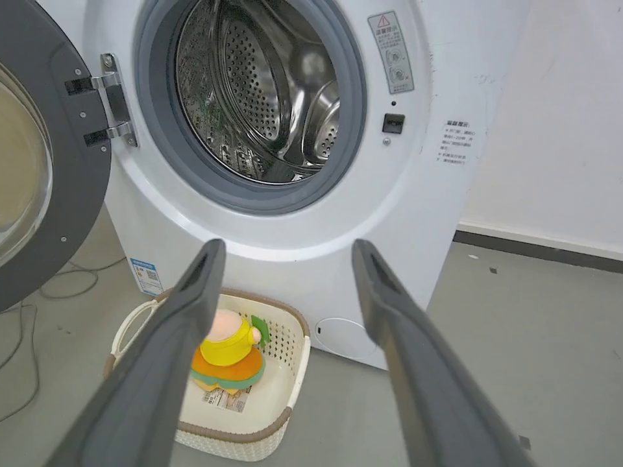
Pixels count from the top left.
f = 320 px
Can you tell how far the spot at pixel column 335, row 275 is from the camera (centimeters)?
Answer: Looks like 50.3 centimeters.
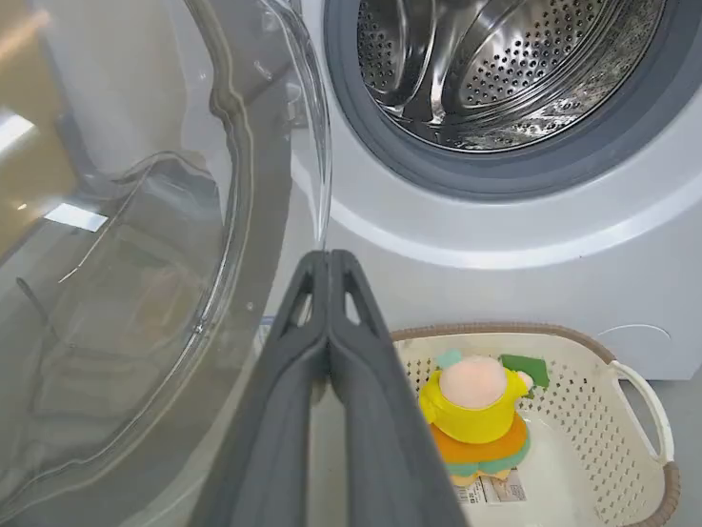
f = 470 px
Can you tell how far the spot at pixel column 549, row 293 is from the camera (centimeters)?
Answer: Looks like 54.1 centimeters.
